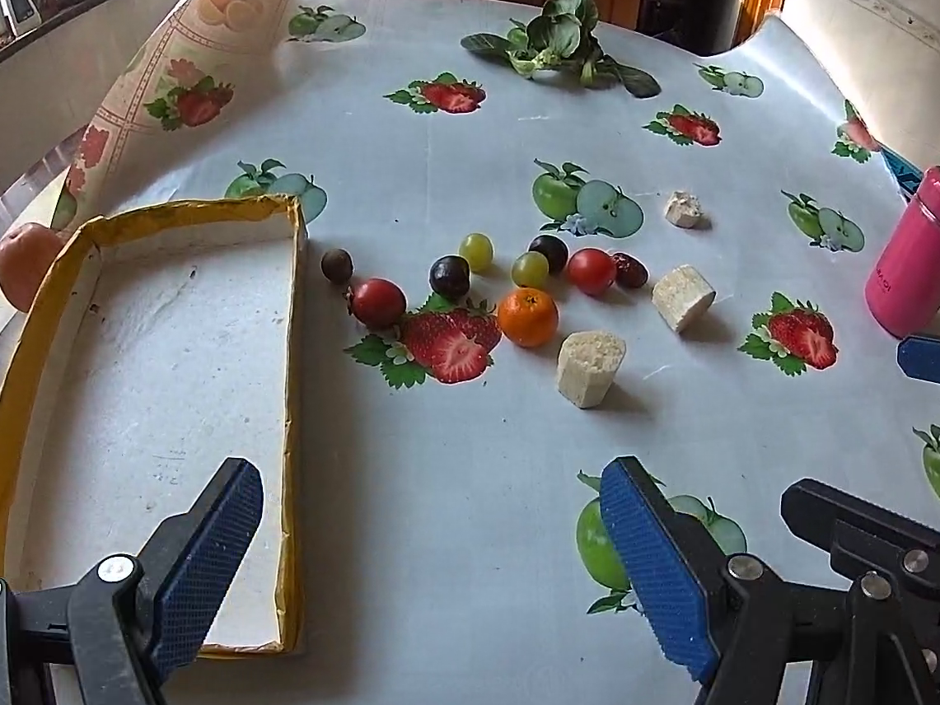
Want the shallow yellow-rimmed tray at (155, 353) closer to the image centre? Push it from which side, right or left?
left
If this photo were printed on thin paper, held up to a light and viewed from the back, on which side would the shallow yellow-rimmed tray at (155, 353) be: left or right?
right
